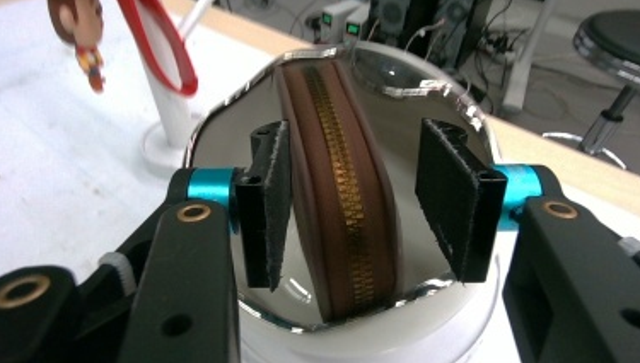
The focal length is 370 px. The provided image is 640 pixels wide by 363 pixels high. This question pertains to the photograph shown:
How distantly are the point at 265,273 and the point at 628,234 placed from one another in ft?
0.866

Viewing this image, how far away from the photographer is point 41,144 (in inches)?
11.08

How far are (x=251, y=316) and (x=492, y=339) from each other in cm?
13.4

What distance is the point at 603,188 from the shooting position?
0.288m

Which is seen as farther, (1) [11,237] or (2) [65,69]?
(2) [65,69]

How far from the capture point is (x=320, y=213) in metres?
0.112

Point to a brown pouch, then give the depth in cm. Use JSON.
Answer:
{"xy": [338, 222], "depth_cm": 11.0}

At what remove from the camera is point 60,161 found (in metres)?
0.270

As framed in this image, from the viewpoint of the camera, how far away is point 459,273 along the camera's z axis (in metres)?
0.090

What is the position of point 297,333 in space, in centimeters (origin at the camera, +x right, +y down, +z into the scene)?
(-0.7, 4.9, 12.0)

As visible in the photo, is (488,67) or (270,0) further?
(270,0)

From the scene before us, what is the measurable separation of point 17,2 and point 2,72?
17.8cm

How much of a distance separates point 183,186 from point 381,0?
1.506 m

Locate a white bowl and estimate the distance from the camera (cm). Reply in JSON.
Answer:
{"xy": [441, 343], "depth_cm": 17.6}

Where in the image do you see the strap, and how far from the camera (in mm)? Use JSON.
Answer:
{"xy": [156, 31], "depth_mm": 198}

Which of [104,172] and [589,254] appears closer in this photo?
[589,254]

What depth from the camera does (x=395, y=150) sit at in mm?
158

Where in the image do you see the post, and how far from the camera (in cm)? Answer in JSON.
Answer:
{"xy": [164, 96], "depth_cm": 23.4}

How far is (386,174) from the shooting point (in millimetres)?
117

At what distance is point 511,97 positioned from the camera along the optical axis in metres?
1.393

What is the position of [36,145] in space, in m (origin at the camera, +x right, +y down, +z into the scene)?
(-0.214, -0.027, 0.280)
